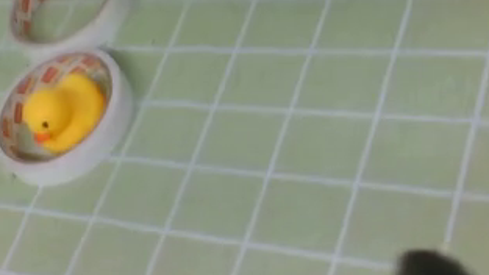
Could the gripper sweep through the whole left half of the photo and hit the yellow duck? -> yes
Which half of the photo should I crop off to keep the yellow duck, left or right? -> right
